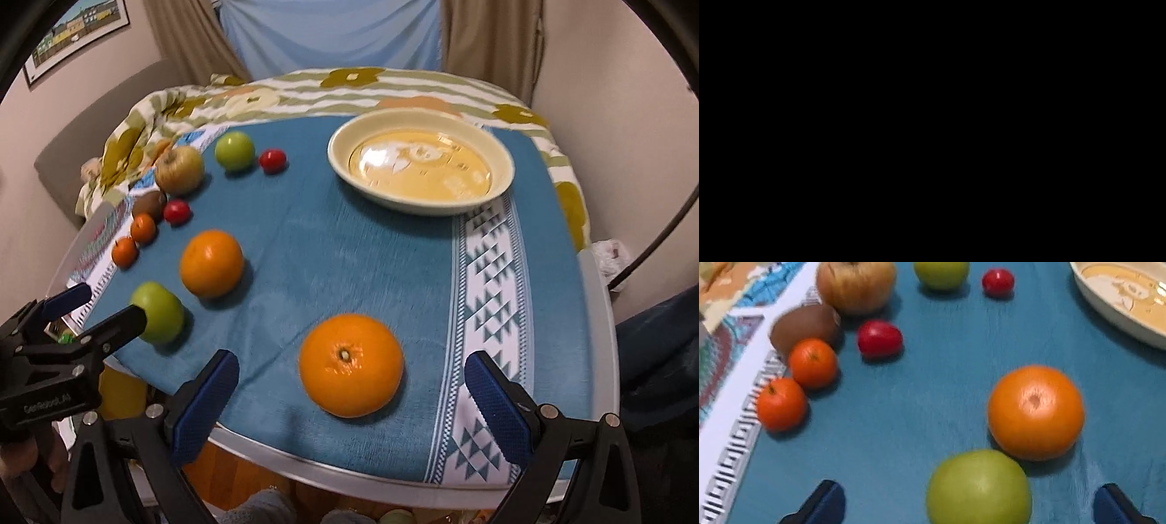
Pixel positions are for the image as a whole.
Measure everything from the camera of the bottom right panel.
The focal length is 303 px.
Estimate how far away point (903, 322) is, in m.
0.256
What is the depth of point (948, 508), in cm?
12.6
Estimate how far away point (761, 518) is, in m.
0.143
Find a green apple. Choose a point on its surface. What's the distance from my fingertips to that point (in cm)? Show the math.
Where the fingertips would meet: pixel (970, 477), depth ≈ 13.1 cm
Green apple: pixel (979, 501), depth ≈ 12.3 cm
Forward = object depth - fingertip depth = 12.3 - 13.1 = -0.8 cm
Right of the fingertips ≈ 0.4 cm
Down from the fingertips ≈ 0.9 cm
Distance = √(forward² + right² + down²) = √((-0.8)² + 0.4² + 0.9²) = 1.3 cm
